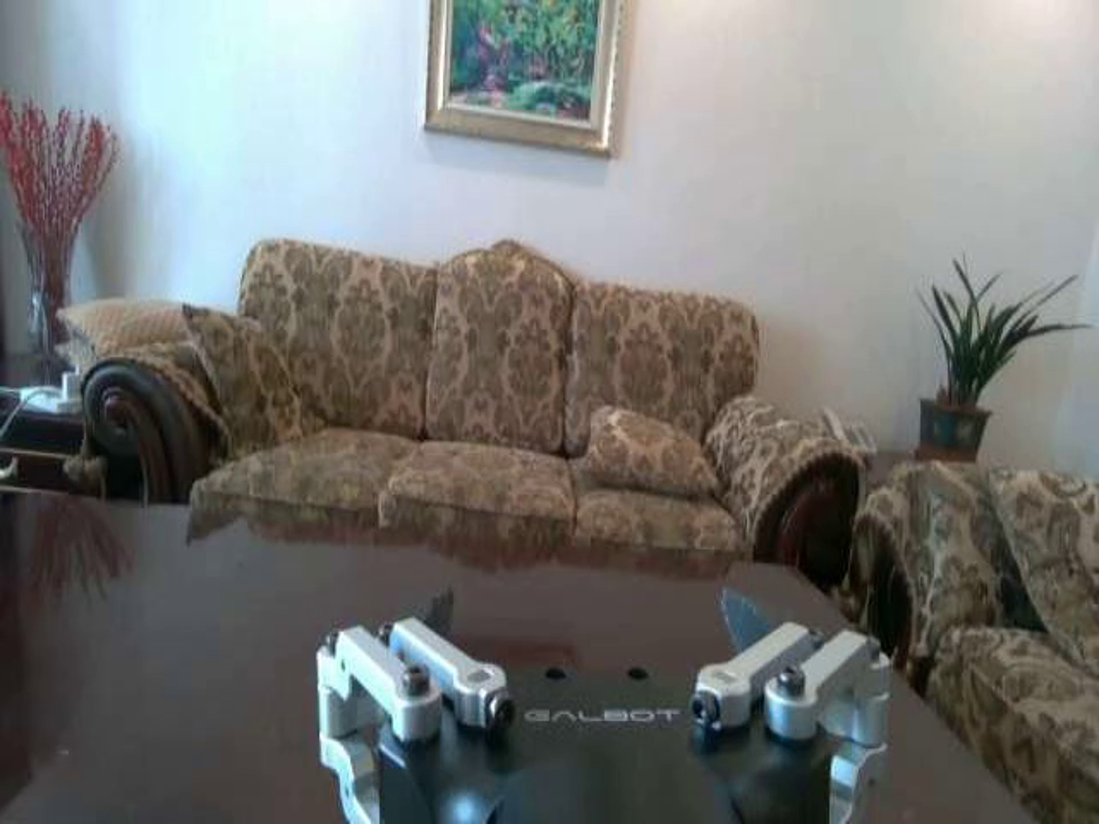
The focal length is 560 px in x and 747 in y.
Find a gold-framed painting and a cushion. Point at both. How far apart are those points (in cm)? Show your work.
Gold-framed painting: at (524, 69), depth ~ 235.4 cm
Cushion: at (505, 299), depth ~ 219.8 cm
Offset across the image ~ 76.2 cm
Depth offset = 235.4 - 219.8 = 15.6 cm
Distance = sqrt(offset across the image**2 + depth offset**2) = sqrt(76.2**2 + 15.6**2) = 77.8 cm
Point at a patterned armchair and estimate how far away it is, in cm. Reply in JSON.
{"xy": [452, 381], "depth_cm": 218.0}
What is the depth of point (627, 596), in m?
1.07
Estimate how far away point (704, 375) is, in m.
2.20
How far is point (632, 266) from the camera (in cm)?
248.2
